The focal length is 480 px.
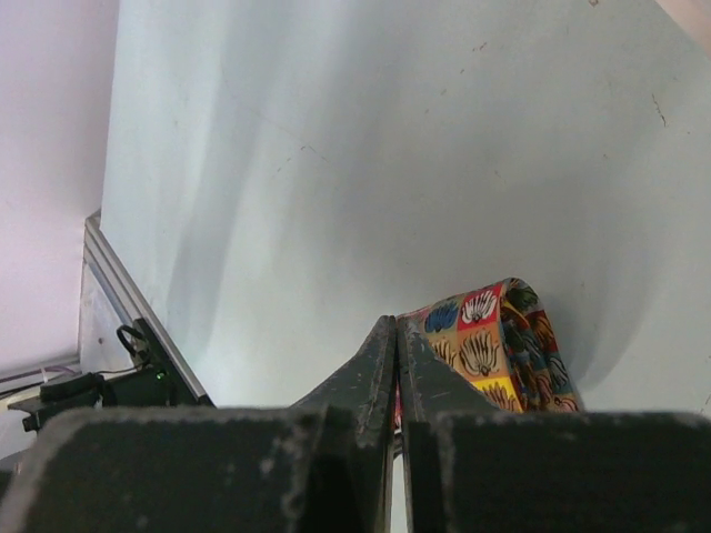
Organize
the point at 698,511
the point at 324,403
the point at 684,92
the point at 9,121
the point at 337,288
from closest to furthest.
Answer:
the point at 698,511
the point at 324,403
the point at 684,92
the point at 337,288
the point at 9,121

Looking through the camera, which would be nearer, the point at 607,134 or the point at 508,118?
the point at 607,134

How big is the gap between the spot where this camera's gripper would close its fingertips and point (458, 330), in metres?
0.07

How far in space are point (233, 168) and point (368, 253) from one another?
17.5cm

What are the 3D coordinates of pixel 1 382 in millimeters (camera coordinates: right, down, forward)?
(-568, 187, 817)

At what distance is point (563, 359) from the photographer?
0.23m

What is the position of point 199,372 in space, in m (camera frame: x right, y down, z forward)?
(-0.168, 0.115, 0.535)

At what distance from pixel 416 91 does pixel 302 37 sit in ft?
0.38

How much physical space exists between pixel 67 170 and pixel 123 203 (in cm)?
13.0

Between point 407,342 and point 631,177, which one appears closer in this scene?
point 407,342

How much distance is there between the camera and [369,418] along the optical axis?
0.07 m

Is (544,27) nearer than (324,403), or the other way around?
(324,403)

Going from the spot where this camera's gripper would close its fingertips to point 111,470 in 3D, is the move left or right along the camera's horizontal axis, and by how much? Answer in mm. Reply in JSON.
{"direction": "left", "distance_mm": 29}

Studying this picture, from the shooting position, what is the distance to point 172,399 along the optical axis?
55.9 cm

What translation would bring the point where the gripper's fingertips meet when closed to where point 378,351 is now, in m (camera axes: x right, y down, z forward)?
(-0.007, 0.001, -0.039)

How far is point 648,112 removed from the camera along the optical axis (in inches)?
7.49

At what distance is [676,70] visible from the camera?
18.1 centimetres

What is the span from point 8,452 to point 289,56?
0.41 m

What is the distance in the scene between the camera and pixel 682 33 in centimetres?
17.8

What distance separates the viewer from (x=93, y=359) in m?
0.79

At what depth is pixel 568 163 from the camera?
8.58 inches

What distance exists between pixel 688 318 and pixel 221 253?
383 millimetres

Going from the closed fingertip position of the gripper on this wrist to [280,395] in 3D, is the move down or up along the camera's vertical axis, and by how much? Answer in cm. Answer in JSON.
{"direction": "down", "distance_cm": 9.5}

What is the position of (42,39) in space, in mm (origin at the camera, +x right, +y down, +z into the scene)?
(-356, -260, 575)

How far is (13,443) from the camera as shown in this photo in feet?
1.45

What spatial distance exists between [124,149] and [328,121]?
375 mm

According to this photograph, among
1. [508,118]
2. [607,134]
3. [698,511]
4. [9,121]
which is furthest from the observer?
[9,121]
